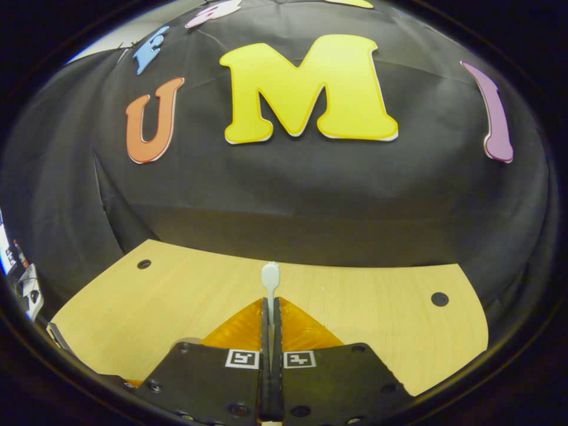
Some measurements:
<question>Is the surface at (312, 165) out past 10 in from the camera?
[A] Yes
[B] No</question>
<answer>A</answer>
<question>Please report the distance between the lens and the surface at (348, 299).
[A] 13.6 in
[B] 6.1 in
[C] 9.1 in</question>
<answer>A</answer>
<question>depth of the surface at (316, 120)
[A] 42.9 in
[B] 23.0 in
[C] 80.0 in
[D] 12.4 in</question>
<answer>D</answer>
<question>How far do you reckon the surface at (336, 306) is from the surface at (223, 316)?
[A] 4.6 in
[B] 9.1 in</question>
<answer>B</answer>
